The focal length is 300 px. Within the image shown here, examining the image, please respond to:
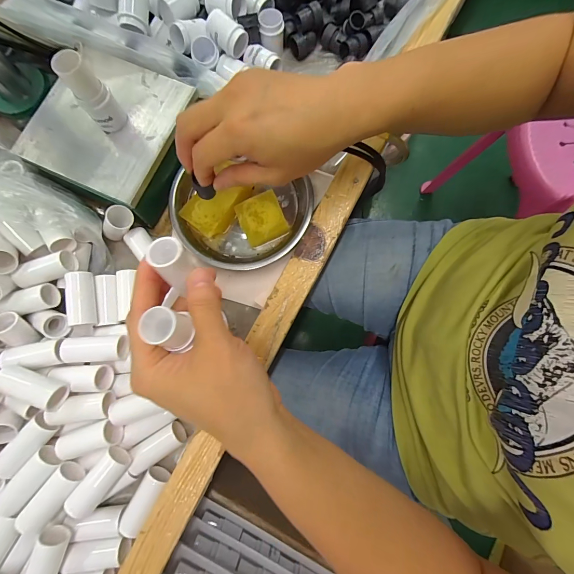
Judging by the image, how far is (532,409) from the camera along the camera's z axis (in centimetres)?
19.4

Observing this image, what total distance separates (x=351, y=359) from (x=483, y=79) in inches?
13.23

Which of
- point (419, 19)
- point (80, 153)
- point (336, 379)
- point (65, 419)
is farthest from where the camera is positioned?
point (336, 379)

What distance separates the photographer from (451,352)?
0.290 meters

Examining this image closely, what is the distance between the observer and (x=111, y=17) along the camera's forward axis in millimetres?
292

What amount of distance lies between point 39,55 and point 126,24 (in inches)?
3.75

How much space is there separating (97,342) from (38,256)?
0.309 feet

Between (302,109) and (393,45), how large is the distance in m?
0.175

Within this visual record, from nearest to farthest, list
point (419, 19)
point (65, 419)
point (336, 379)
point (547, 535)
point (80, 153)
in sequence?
point (547, 535), point (65, 419), point (80, 153), point (419, 19), point (336, 379)

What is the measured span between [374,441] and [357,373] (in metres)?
0.082

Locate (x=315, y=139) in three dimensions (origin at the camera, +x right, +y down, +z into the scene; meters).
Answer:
(0.020, -0.100, 0.208)

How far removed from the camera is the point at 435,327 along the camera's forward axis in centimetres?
31.3

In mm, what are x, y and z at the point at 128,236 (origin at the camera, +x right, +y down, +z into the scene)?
(-146, -47, 281)

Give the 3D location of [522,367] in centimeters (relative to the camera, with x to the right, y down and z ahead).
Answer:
(16.1, 5.5, 20.8)

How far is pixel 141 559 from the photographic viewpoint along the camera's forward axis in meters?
0.229

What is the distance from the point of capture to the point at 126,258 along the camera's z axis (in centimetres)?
29.5

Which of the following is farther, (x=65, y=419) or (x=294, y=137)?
(x=65, y=419)

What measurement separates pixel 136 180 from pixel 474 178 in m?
0.988

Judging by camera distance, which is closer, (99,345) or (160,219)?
(99,345)

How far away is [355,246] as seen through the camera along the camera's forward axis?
0.397 m

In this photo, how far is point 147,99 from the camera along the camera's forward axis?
272 millimetres

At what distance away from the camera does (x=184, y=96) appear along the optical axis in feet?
0.891

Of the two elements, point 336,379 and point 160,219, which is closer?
point 160,219
